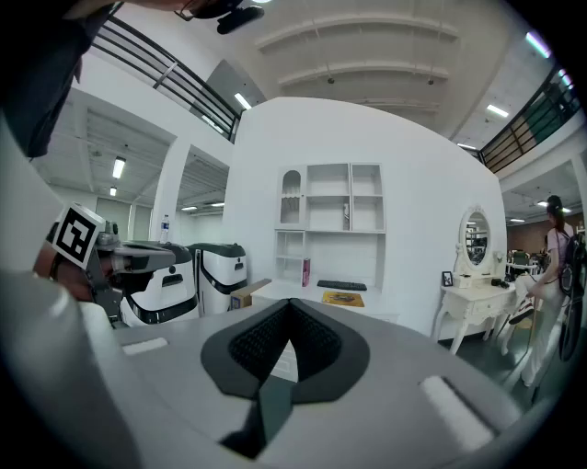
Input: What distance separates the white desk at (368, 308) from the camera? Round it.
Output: It's 30 in away.
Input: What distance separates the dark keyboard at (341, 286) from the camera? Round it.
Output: It's 46 in away.
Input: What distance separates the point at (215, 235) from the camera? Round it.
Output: It's 165 in away.
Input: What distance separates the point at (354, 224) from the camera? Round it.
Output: It's 52 in away.
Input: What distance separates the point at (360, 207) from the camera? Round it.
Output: It's 51 in away.
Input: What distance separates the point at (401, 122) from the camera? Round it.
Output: It's 45 in away.
